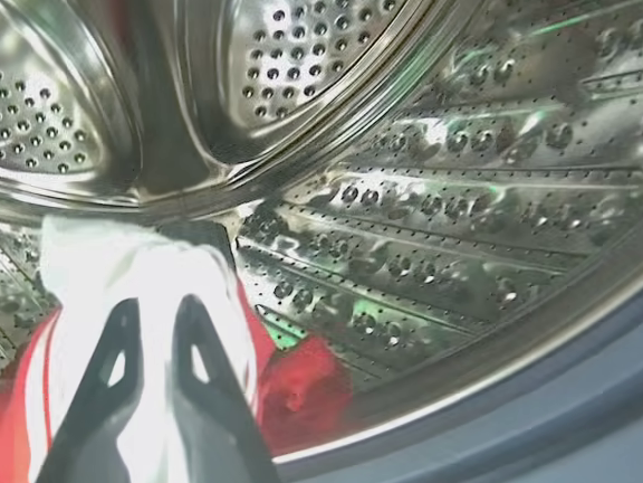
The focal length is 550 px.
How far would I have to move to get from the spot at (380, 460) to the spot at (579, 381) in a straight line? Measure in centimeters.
7.4 centimeters

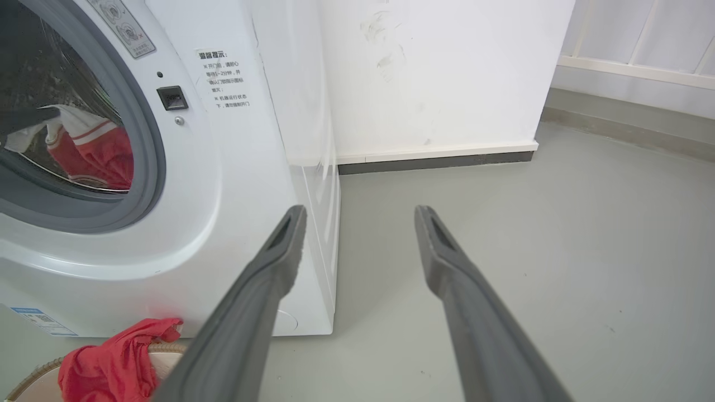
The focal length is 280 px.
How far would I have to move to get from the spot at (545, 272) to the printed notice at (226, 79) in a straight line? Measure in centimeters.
72.7 centimeters

